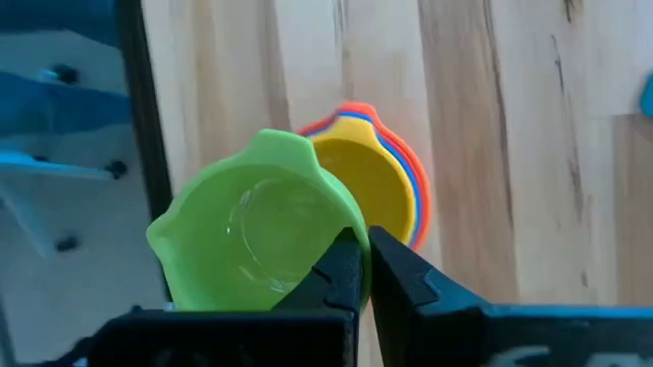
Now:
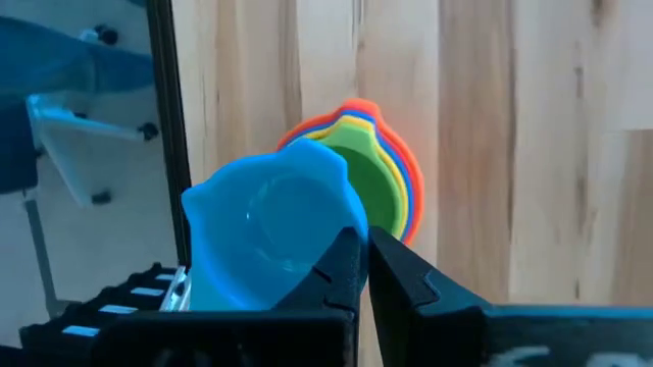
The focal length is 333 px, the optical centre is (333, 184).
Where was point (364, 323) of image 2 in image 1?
[374, 341]
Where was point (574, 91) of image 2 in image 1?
[557, 83]
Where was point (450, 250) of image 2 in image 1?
[455, 252]
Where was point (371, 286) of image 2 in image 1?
on the gripper
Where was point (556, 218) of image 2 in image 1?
[555, 208]
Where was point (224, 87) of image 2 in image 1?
[206, 106]
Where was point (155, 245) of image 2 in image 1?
[130, 289]
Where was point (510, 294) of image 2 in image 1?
[520, 291]
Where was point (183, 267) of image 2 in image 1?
[168, 302]
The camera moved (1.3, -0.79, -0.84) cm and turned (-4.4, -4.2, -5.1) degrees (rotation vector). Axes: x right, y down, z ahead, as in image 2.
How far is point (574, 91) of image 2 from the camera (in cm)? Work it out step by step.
In image 1: (557, 83)
Lens distortion: small
Corrected for the turn = (557, 83) rotated by (4.4, 4.2, 5.1) degrees = (611, 71)
Parallax in x = 611 - 574 = 37 px
Pixels from centre = 611 - 333 = 278 px
Depth = (focal length · move right - pixels from centre · move ahead) / parallax = (333 · 1.3 - 278 · (-0.84)) / 37 = (432.9 - (-233.52)) / 37 = 666.42 / 37 = 18.0 cm
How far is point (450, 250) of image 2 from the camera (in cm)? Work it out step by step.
In image 1: (455, 252)
Lens distortion: small
Corrected for the turn = (455, 252) rotated by (4.4, 4.2, 5.1) degrees = (476, 239)
Parallax in x = 476 - 450 = 26 px
Pixels from centre = 476 - 333 = 143 px
Depth = (focal length · move right - pixels from centre · move ahead) / parallax = (333 · 1.3 - 143 · (-0.84)) / 26 = (432.9 - (-120.12)) / 26 = 553.02 / 26 = 21.3 cm
